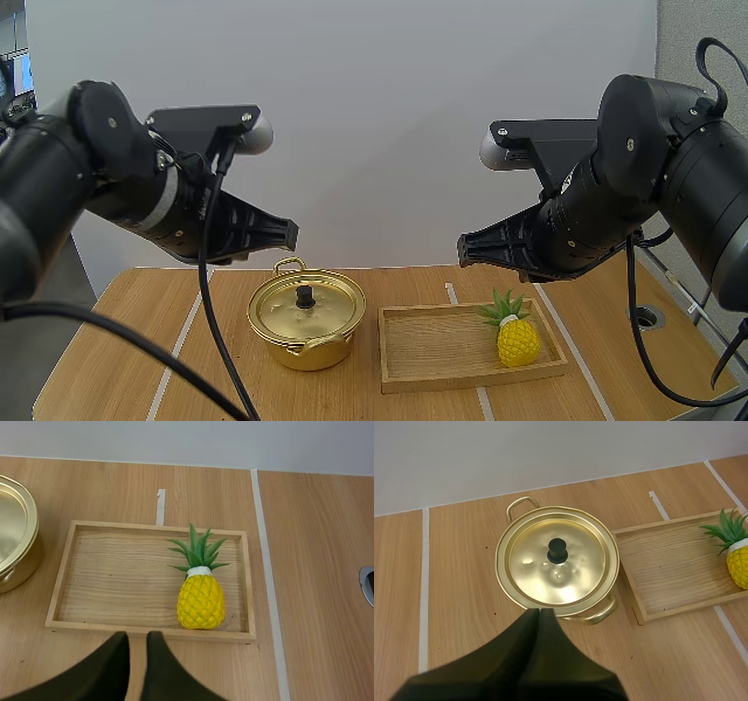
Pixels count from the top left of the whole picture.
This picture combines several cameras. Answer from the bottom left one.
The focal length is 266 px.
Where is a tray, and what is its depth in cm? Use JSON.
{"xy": [119, 582], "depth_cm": 36.6}
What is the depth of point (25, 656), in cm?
32.8
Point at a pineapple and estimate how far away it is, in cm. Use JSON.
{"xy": [201, 601], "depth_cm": 29.8}
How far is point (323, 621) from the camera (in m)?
0.359
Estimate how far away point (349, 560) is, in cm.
40.1
